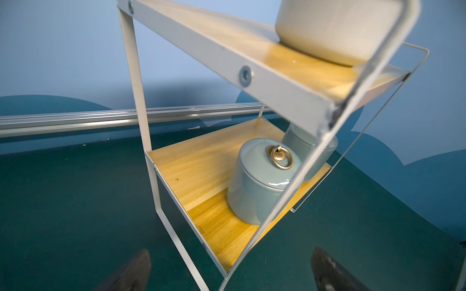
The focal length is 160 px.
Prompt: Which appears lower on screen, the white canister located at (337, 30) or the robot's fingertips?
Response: the robot's fingertips

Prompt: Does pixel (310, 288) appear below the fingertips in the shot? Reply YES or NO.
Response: YES

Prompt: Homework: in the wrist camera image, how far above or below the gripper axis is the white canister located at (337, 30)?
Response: 10.6 cm up

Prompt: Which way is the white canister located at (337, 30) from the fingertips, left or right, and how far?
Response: 6.1 cm to the right

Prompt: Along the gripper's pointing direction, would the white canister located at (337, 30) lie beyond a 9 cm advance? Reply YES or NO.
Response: NO

